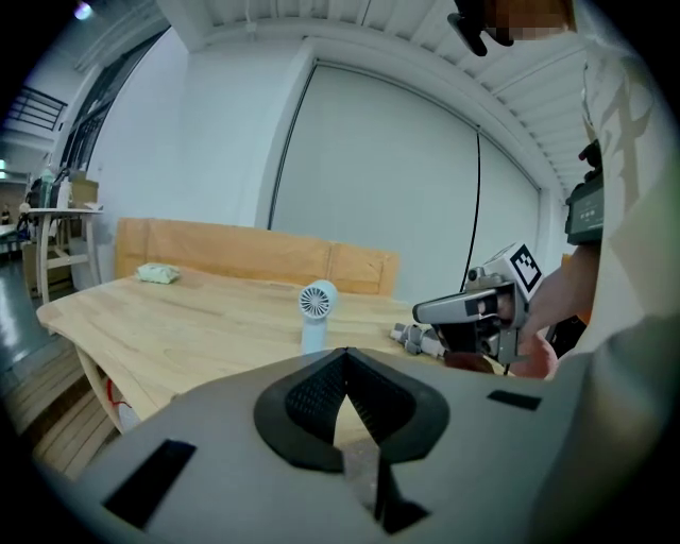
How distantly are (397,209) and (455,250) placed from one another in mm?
674

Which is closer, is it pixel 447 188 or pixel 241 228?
pixel 241 228

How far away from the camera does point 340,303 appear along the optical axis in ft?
2.308

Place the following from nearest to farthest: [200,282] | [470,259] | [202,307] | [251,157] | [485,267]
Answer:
1. [485,267]
2. [202,307]
3. [200,282]
4. [251,157]
5. [470,259]

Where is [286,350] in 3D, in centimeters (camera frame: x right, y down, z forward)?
(-12.6, 17.9, 33.2)

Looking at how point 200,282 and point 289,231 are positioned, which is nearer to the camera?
point 200,282

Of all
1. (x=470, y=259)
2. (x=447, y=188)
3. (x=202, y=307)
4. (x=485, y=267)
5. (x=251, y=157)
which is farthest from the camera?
(x=470, y=259)

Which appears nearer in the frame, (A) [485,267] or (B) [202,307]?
(A) [485,267]

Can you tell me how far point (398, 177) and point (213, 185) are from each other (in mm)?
1273

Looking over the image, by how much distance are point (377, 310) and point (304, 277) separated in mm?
423

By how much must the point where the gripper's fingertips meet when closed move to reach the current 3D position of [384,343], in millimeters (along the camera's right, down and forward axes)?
(113, 155, 321)

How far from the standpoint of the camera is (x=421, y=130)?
3.436 ft

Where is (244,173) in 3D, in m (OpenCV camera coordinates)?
(-0.545, -0.552, 0.738)

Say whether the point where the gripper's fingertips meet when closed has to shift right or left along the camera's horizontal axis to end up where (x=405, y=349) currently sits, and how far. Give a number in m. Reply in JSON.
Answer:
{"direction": "right", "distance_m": 0.171}

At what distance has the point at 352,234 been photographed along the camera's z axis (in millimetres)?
1129

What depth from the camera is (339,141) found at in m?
0.997

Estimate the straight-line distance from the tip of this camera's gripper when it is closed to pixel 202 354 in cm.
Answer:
33.4

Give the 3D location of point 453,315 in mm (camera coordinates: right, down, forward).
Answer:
(129, 50, 161)

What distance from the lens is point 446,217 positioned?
1.208m

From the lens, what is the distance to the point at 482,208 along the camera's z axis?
1.250m

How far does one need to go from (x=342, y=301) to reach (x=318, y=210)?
672 millimetres

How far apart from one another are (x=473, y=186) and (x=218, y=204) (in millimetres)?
2088

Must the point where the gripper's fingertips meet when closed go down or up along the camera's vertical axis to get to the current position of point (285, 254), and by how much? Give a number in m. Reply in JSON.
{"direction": "up", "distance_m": 0.145}

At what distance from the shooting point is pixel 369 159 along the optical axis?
1.051m

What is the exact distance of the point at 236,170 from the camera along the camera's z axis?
725 mm

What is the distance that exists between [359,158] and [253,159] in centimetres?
73.3

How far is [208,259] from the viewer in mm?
736
